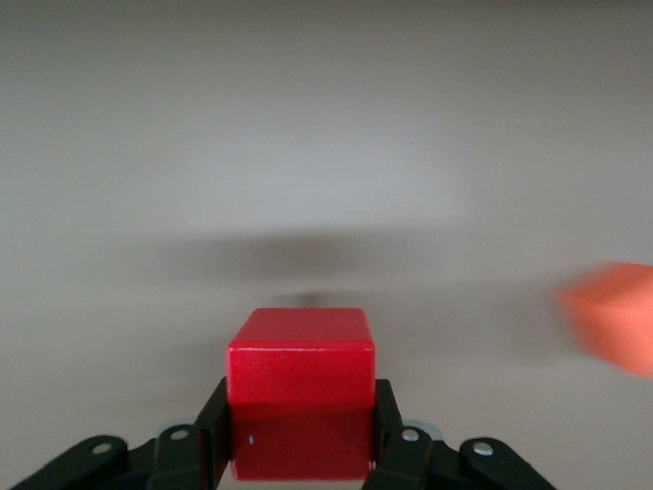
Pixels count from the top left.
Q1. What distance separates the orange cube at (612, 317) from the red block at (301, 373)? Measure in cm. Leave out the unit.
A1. 20.8

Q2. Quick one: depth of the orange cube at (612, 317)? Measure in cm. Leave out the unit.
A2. 23.5

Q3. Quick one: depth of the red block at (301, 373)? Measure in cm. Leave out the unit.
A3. 12.9

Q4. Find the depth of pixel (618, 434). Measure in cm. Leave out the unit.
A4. 29.2

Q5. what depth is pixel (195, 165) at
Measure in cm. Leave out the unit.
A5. 26.1

